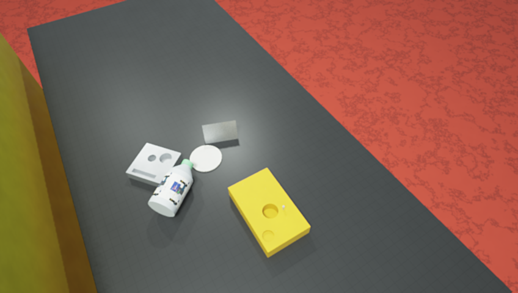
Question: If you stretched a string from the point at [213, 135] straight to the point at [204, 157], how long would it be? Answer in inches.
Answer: about 2.8 inches

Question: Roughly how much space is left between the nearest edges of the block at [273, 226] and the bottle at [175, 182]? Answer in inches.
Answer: about 3.7 inches

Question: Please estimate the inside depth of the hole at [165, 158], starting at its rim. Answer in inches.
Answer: about 0.5 inches

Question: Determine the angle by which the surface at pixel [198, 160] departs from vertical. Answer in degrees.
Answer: about 90°

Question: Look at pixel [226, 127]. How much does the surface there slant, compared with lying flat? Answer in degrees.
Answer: about 72°

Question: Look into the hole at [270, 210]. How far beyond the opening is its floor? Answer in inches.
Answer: about 1.1 inches

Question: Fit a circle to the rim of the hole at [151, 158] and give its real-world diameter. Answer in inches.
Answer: about 0.9 inches

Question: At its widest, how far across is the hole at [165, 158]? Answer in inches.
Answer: about 1.4 inches

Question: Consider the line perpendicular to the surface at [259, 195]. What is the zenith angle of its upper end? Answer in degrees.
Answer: about 0°

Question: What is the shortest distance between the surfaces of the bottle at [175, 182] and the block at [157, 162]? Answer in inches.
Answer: about 0.2 inches

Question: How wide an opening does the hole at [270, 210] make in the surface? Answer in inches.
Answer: about 1.5 inches

